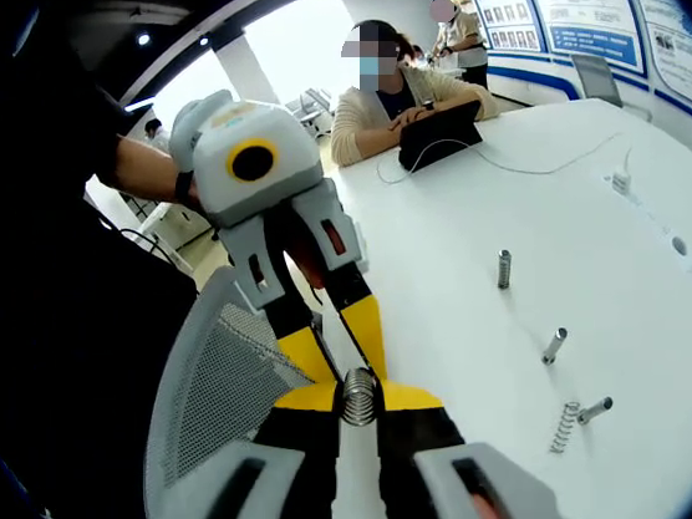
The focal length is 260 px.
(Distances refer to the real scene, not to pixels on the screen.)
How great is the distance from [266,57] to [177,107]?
1890 millimetres

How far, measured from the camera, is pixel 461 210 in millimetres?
411

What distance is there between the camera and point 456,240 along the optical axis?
369 mm

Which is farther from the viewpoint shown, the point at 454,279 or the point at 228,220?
the point at 454,279

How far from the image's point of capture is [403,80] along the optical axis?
0.729 m

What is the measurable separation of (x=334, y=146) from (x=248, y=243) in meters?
0.650

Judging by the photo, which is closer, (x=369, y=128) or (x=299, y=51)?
(x=369, y=128)

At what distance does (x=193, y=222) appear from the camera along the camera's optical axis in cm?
316.0

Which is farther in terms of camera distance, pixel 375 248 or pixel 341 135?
pixel 341 135

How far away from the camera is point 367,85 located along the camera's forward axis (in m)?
0.729

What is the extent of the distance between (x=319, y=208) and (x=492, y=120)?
774 millimetres

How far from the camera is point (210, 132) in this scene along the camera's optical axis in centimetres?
11.0

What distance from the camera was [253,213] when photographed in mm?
156

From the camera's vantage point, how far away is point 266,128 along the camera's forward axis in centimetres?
11.2

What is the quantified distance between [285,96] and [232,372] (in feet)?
15.022

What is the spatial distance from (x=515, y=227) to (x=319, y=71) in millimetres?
4406

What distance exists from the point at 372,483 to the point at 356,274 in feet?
0.712

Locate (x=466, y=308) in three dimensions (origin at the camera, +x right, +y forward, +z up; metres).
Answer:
(0.143, 0.287, -0.058)

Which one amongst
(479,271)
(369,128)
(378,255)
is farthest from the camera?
(369,128)

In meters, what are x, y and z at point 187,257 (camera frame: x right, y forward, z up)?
(-2.118, 3.037, 0.034)

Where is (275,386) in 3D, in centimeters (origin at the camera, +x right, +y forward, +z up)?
(-9.2, 30.1, -16.2)

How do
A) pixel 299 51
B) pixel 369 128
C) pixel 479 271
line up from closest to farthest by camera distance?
pixel 479 271, pixel 369 128, pixel 299 51

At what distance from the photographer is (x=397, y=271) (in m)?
0.375
